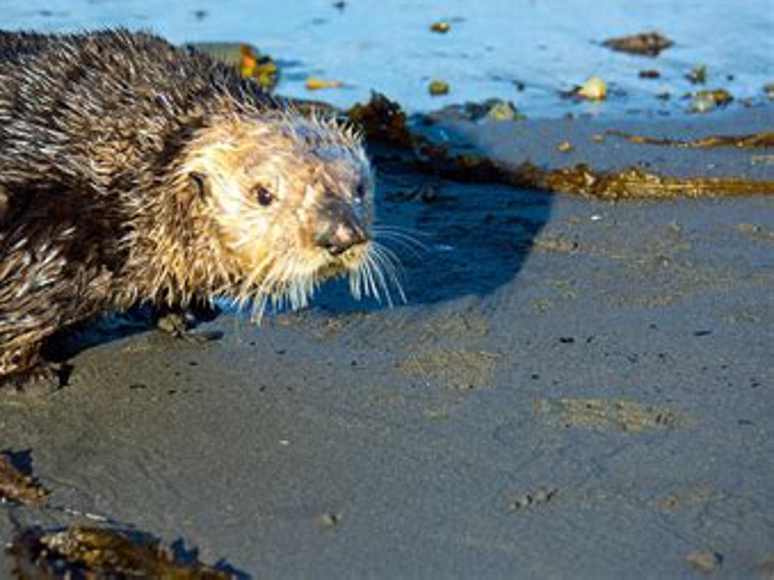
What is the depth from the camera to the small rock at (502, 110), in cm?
824.2
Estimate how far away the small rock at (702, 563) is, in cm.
369.9
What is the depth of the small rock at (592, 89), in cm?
883.6
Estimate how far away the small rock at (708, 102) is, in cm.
871.1
